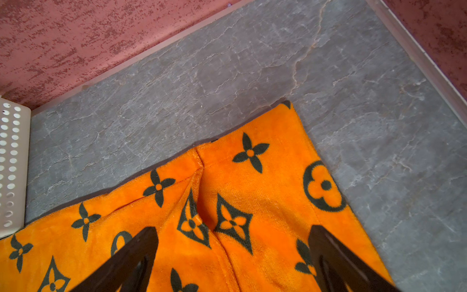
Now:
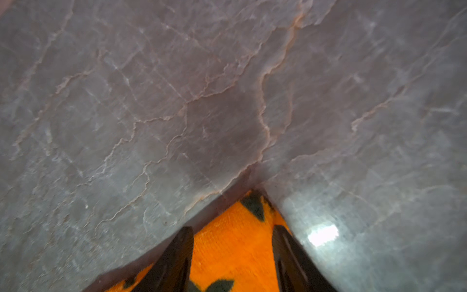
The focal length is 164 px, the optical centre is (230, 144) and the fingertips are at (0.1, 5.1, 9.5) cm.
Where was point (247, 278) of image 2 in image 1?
[277, 143]
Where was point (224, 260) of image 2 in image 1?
[267, 133]
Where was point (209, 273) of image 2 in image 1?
[258, 137]
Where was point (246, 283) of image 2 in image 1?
[277, 146]
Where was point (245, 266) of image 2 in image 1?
[276, 136]
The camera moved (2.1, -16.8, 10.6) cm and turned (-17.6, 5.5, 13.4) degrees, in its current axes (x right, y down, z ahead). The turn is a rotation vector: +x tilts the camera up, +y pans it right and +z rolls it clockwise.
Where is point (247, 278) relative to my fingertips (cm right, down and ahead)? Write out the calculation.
Same point in image 1: (277, 143)
Lens distortion: small
Corrected for the turn = (277, 143) rotated by (17.6, -5.5, -13.4) degrees = (255, 82)
Shift in y = 82 - 278 = -196 px
Pixels from centre = 82 - 144 = -62 px
Depth = (focal length * move down - pixels from centre * move ahead) / shift = (164 * (-16.8) - (-62) * 10.6) / (-196) = (-2755.2 - (-657.2)) / (-196) = -2098 / (-196) = 10.7 cm
Right of the camera ≈ 1.1 cm
Down from the camera ≈ 8.2 cm
Offset = (right, down, depth) - fingertips = (1.1, 8.2, 10.7) - (0.1, 5.1, 9.5) = (1.0, 3.1, 1.2) cm
Would closing now pinch that exact spot? no
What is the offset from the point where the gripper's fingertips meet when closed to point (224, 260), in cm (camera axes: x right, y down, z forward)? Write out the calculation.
Same point in image 1: (267, 133)
Lens distortion: small
Corrected for the turn = (267, 133) rotated by (17.6, -5.5, -13.4) degrees = (243, 73)
Shift in y = 73 - 260 = -187 px
Pixels from centre = 73 - 144 = -71 px
Depth = (focal length * move down - pixels from centre * move ahead) / shift = (164 * (-16.8) - (-71) * 10.6) / (-187) = (-2755.2 - (-752.6)) / (-187) = -2002.6 / (-187) = 10.7 cm
Right of the camera ≈ -0.4 cm
Down from the camera ≈ 7.1 cm
Offset = (right, down, depth) - fingertips = (-0.4, 7.1, 10.7) - (0.1, 5.1, 9.5) = (-0.5, 2.0, 1.2) cm
Would closing now pinch that exact spot? no
